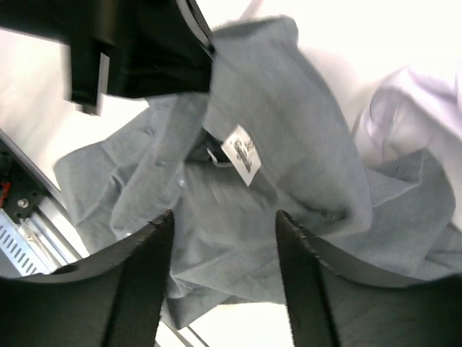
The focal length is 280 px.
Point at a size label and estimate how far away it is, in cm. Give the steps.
Pixel: (238, 147)
Opposite edges: (230, 134), (256, 172)
Size in the image = √((256 − 230)² + (172 − 134)²) = 46 px
Physical size ≈ 2.9 cm
Depth = focal length × physical size ÷ size in the image = 280 × 2.9 ÷ 46 = 17.7 cm
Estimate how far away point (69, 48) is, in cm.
12.2
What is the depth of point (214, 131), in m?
0.19
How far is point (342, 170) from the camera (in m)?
0.16
